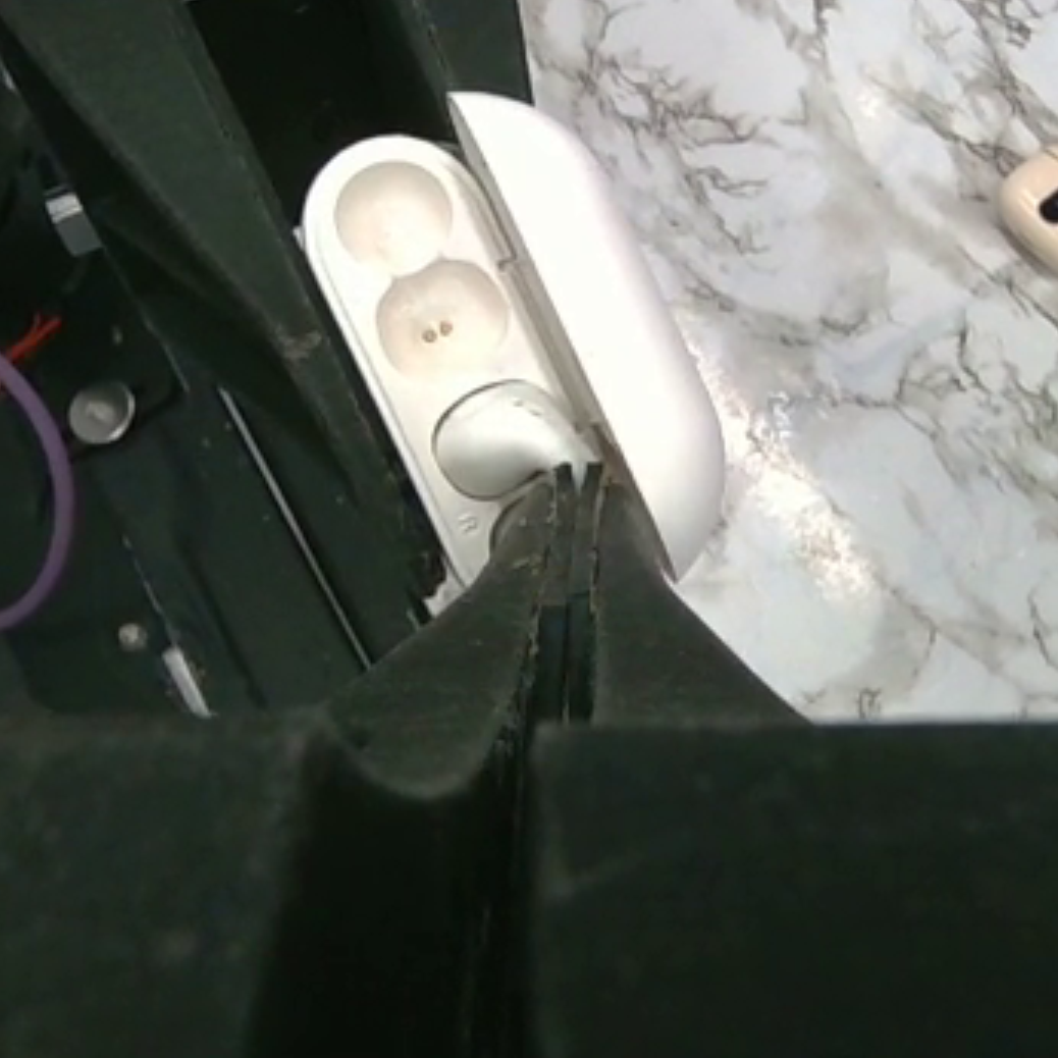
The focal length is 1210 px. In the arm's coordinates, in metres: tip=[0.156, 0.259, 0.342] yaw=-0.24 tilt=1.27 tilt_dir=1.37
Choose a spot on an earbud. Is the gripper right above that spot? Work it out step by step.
Earbud: pixel (506, 435)
Spot straight below the gripper: (727, 744)
Gap right in the picture ≈ -0.009 m
Gap up in the picture ≈ 0.009 m
Picture right, in the arm's axes = (cos(yaw), sin(yaw)) = (cos(-0.24), sin(-0.24)) = (0.971, -0.238)
Picture up, in the arm's axes = (-sin(yaw), cos(yaw)) = (0.238, 0.971)
Move = gap right * picture right + gap up * picture up = -0.009 * (0.971, -0.238) + 0.009 * (0.238, 0.971) = (-0.007, 0.011) m
New position = tip + move = (0.156, 0.259) + (-0.007, 0.011) = (0.149, 0.270) m
Distance to move = sqrt((-0.007)^2 + 0.011^2) = 0.013 m
Lined up (within 0.02 m)? 0.013 < 0.02, so yes
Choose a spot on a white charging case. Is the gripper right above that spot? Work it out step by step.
White charging case: pixel (490, 270)
Spot straight below the gripper: (727, 744)
Gap right in the picture ≈ -0.011 m
Gap up in the picture ≈ 0.030 m
Picture right, in the arm's axes = (cos(yaw), sin(yaw)) = (cos(-0.24), sin(-0.24)) = (0.971, -0.238)
Picture up, in the arm's axes = (-sin(yaw), cos(yaw)) = (0.238, 0.971)
Move = gap right * picture right + gap up * picture up = -0.011 * (0.971, -0.238) + 0.030 * (0.238, 0.971) = (-0.004, 0.032) m
New position = tip + move = (0.156, 0.259) + (-0.004, 0.032) = (0.152, 0.291) m
Distance to move = sqrt((-0.004)^2 + 0.032^2) = 0.032 m
Lined up (within 0.02 m)? 0.032 >= 0.02, so no
